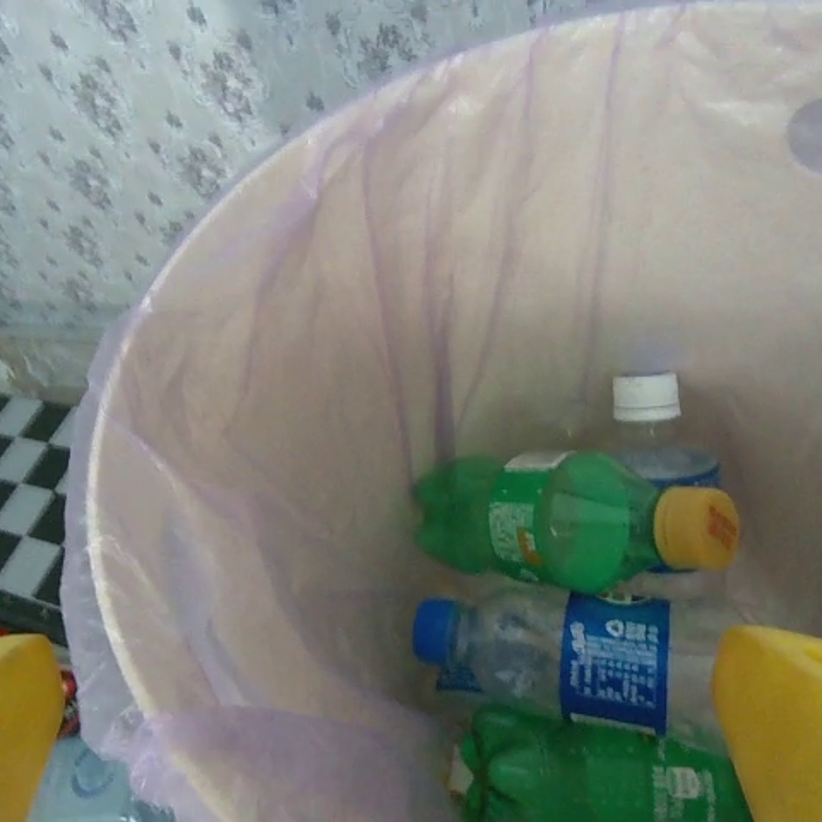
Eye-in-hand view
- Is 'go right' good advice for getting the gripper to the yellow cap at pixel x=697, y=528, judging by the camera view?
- yes
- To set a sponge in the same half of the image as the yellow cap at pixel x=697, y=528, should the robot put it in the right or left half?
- right
